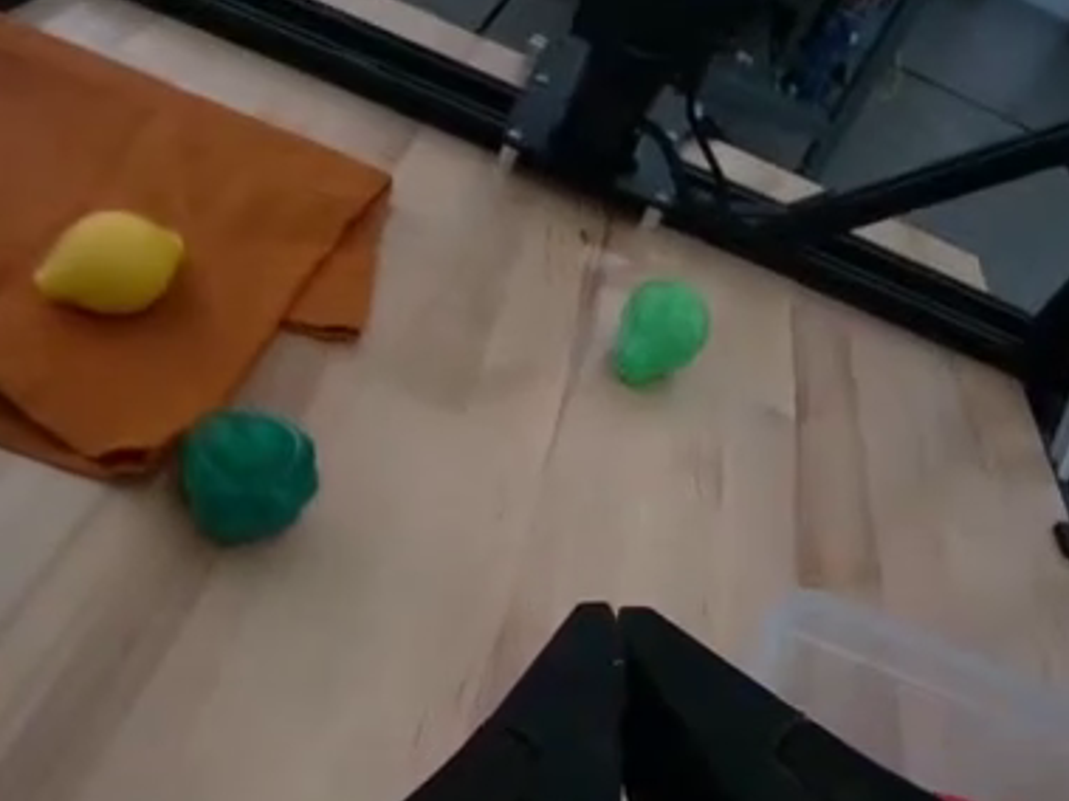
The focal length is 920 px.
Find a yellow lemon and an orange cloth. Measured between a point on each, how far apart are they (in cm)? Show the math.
Yellow lemon: at (105, 274), depth ~ 38.3 cm
Orange cloth: at (66, 136), depth ~ 46.6 cm
Difference in the image plane ~ 11.0 cm
Depth difference = 46.6 - 38.3 = 8.3 cm
Total distance = sqrt(difference in the image plane**2 + depth difference**2) = sqrt(11.0**2 + 8.3**2) = 13.8 cm
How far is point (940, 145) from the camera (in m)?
3.266
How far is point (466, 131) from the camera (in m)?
0.627
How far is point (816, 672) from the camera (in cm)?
41.1
